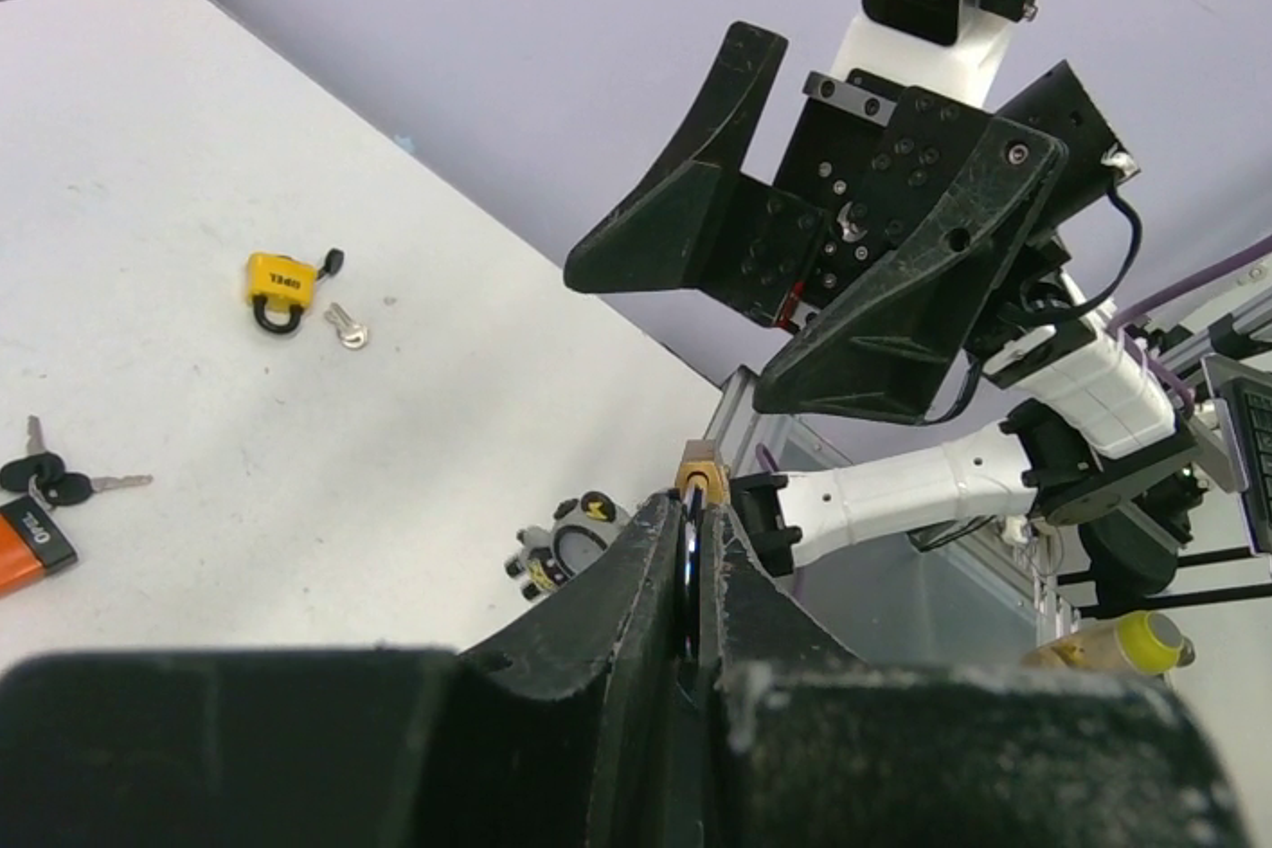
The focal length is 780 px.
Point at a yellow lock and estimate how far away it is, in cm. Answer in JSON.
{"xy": [279, 281], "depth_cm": 61.1}
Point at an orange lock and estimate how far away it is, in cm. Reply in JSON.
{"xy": [17, 544], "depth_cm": 43.2}
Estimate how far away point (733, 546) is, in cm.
11.5
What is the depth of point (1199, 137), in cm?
67.8
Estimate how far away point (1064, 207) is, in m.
0.32
